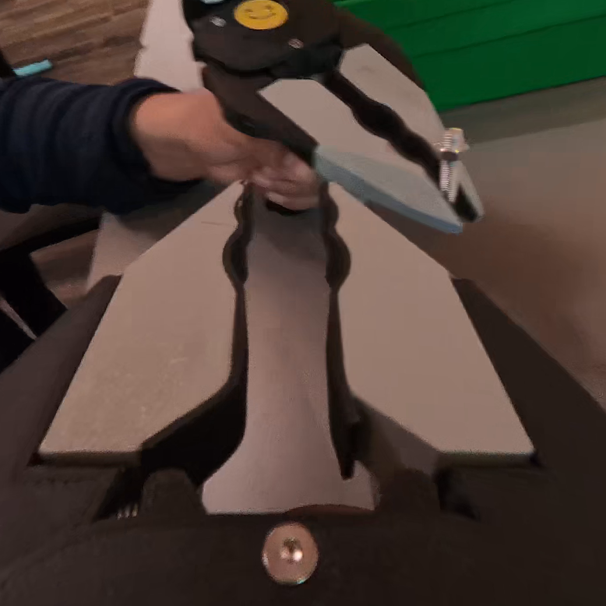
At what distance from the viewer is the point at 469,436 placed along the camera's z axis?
7.0cm

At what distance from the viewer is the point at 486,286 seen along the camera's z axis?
0.25m

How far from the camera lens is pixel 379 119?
0.20m

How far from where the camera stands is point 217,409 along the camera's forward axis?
0.07 metres

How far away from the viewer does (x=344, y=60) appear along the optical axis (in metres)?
0.20

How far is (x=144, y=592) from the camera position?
0.05m

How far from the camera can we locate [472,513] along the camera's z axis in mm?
64

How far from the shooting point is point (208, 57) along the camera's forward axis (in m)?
0.20

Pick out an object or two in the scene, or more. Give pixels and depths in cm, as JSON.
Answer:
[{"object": "green divided bin", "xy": [516, 46], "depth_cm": 30.3}, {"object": "bolt", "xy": [448, 173], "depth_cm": 17.3}]
